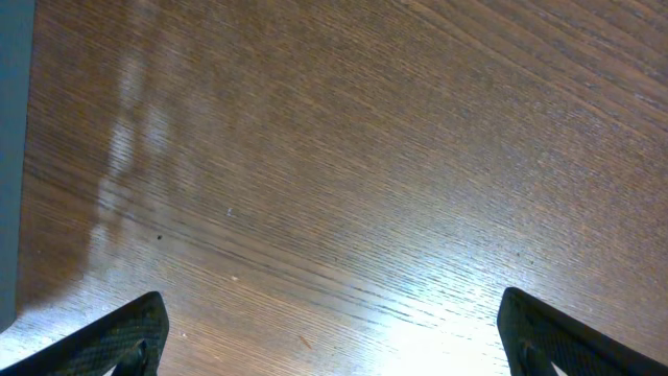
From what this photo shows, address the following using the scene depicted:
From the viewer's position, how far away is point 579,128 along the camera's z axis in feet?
0.565

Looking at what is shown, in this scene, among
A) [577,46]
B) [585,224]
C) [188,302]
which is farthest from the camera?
[188,302]

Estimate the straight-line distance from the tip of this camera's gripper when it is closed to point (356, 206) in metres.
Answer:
0.102

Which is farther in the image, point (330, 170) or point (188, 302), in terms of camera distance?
point (188, 302)

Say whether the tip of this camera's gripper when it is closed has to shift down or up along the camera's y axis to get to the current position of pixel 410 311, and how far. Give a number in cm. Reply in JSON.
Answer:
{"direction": "down", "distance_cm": 4.5}

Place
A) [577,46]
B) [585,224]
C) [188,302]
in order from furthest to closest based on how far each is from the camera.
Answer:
1. [188,302]
2. [585,224]
3. [577,46]

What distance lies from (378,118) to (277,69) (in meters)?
0.057

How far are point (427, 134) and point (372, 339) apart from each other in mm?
140

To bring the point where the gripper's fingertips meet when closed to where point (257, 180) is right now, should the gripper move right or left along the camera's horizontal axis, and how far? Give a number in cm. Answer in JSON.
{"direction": "left", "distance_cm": 4.3}

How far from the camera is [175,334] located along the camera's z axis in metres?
0.234

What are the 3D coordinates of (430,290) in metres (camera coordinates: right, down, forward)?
(0.059, 0.063, 0.210)

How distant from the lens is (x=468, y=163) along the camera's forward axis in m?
0.181

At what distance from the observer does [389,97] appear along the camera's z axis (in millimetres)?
172

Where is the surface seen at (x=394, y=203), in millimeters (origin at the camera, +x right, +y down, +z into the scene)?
(33, 8, 192)

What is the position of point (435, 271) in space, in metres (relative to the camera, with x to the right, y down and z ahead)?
(0.061, 0.050, 0.205)

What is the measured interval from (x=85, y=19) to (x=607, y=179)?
28.3 cm

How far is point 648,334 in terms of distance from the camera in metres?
0.212

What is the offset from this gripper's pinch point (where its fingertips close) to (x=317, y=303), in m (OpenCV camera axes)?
(-0.010, 0.040, 0.123)

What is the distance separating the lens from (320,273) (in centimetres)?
21.0

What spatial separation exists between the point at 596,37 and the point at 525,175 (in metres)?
0.072

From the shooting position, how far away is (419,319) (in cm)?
21.8

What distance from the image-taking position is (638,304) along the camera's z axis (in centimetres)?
20.5

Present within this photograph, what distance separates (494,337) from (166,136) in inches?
9.29

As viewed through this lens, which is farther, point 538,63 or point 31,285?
point 31,285

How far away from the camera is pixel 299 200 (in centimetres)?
19.4

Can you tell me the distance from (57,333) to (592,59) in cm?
37.1
